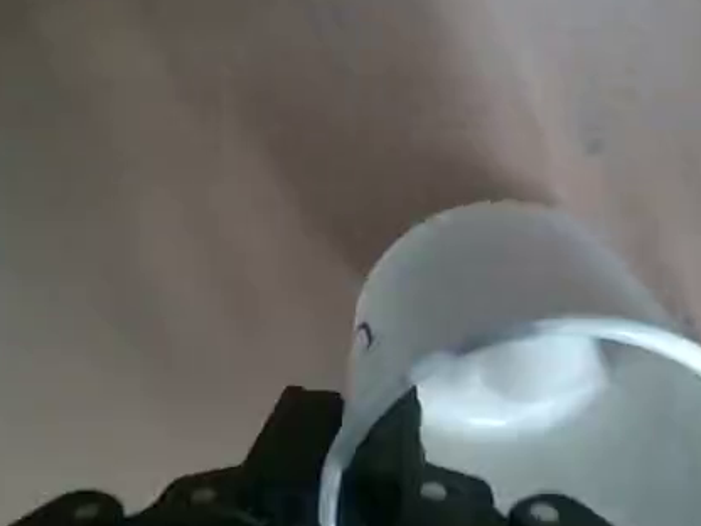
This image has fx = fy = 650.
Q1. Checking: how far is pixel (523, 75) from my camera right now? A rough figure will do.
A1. Roughly 21 centimetres

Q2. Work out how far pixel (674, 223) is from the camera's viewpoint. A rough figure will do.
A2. Roughly 23 centimetres

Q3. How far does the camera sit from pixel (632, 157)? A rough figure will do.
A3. Roughly 22 centimetres

